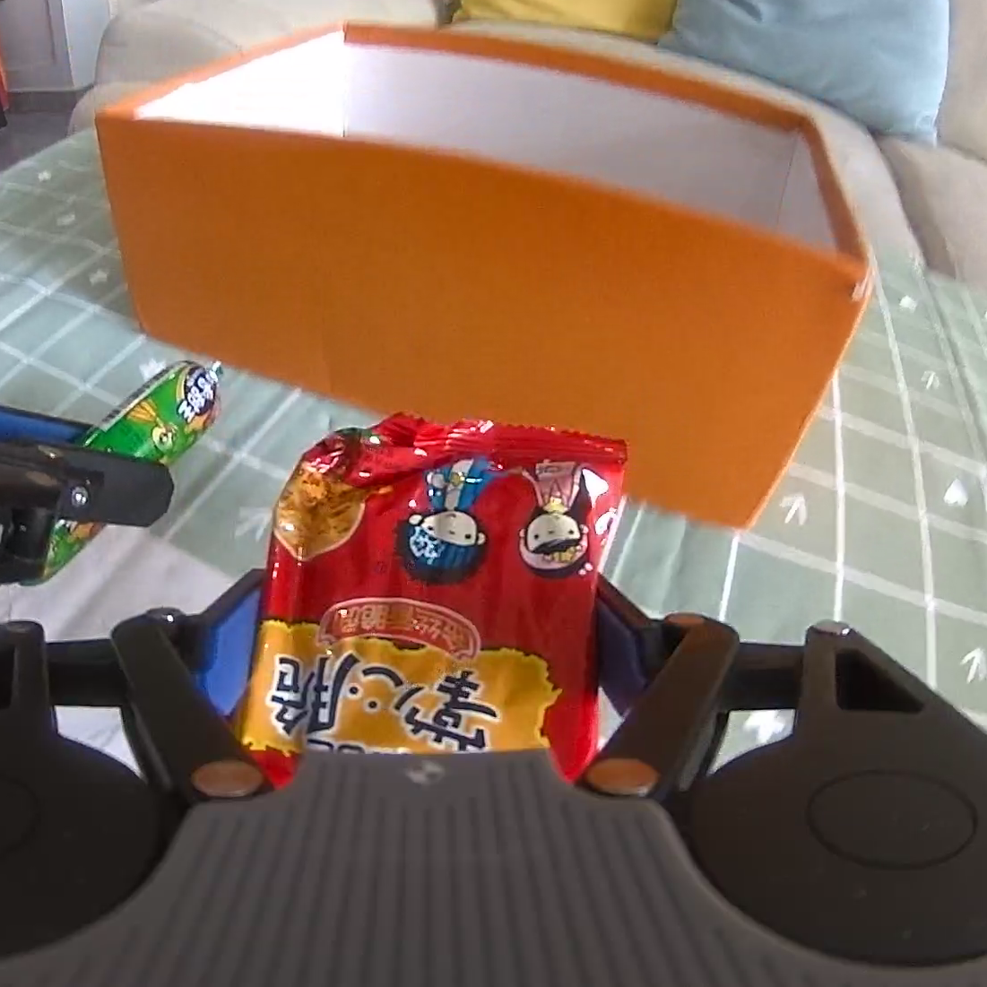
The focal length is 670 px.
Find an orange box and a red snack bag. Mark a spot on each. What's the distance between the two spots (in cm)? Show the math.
Orange box: pixel (434, 224), depth ≈ 20.6 cm
Red snack bag: pixel (428, 604), depth ≈ 11.9 cm
Difference across the image ≈ 9.6 cm
Depth difference = 20.6 - 11.9 = 8.7 cm
Straight-line distance = sqrt(difference across the image^2 + depth difference^2) = sqrt(9.6^2 + 8.7^2) = 13.0 cm
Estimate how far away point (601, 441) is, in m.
0.145
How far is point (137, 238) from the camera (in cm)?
26.5
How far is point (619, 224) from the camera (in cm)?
18.1
